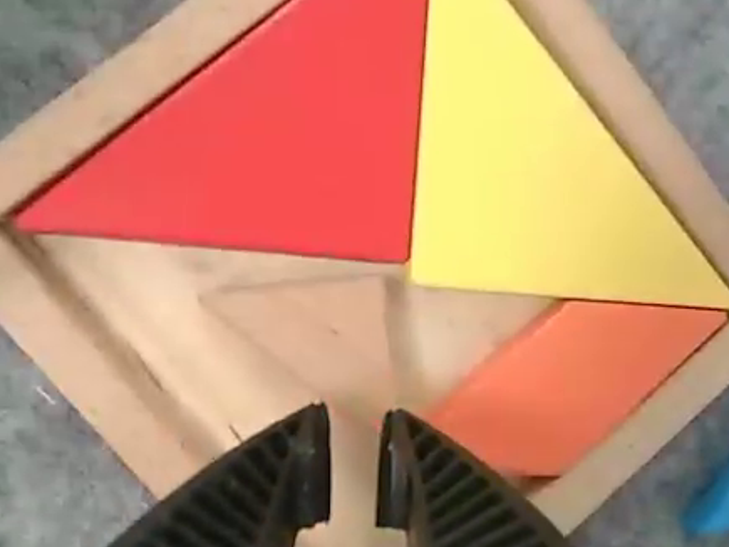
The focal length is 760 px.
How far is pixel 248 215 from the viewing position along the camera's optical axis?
0.137 m

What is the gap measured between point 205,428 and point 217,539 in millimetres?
48

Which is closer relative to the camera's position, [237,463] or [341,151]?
[237,463]

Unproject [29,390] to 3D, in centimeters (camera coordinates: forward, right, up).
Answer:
(14.0, -6.2, -2.1)

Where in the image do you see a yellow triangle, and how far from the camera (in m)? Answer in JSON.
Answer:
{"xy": [527, 177], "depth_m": 0.145}

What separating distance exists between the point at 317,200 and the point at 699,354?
83 millimetres

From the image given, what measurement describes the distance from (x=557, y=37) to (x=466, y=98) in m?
0.022

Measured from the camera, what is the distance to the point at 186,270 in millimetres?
143

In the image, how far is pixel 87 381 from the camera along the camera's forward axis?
0.436 ft

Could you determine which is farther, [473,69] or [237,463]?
[473,69]

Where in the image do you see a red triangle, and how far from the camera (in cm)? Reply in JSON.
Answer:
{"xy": [258, 128], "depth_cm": 13.8}

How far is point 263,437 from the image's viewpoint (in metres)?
0.112

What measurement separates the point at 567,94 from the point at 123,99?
8.2 cm

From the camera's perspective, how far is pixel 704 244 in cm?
15.3

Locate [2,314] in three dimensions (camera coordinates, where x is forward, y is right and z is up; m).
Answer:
(0.131, -0.062, -0.007)

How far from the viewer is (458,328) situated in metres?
0.151

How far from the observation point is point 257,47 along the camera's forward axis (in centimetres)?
13.8

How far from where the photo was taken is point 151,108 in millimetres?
138
